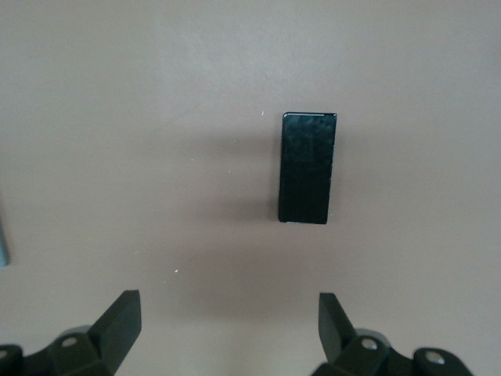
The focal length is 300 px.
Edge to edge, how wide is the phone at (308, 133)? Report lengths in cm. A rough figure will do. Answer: 7 cm.
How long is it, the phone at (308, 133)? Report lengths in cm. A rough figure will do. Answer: 16 cm.
